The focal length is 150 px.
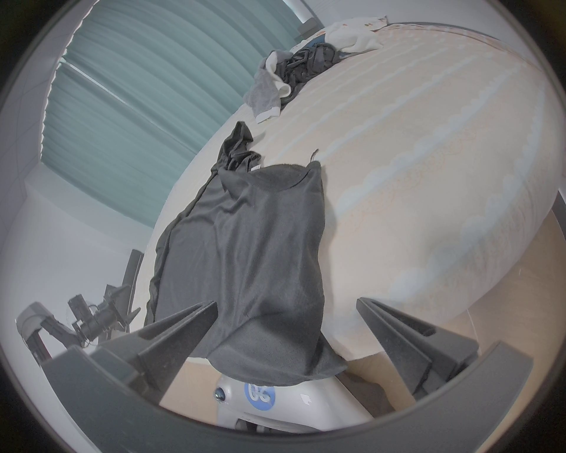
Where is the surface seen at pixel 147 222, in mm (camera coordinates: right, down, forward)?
(-2266, -76, 2058)

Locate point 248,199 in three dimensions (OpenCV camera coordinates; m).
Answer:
(-0.046, -0.038, 0.205)

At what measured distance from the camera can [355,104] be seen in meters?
0.17

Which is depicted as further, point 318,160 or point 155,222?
point 155,222

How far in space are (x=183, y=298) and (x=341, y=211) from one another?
0.961 feet

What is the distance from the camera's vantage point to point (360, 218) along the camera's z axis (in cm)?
11.0

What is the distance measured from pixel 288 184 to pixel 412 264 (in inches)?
5.65

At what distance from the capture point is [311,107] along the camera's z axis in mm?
244

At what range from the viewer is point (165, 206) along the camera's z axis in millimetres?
1019

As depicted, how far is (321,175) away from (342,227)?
67 mm

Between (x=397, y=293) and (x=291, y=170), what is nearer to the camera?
(x=397, y=293)

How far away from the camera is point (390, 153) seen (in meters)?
0.11

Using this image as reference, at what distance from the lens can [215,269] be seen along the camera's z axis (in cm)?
20.0

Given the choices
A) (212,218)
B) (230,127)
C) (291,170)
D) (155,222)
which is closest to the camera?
(291,170)

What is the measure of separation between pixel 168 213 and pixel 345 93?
0.97 metres

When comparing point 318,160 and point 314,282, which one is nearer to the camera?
point 314,282

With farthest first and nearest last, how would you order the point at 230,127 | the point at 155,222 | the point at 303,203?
the point at 155,222, the point at 230,127, the point at 303,203

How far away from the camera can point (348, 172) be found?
13.4 centimetres

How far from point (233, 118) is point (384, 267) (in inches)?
44.17

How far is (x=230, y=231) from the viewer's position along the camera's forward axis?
0.21 metres

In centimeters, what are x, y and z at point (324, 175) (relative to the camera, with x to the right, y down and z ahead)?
(4.4, -5.4, 15.2)

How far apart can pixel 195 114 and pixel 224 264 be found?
1.74 meters

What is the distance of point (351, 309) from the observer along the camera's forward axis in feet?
0.30
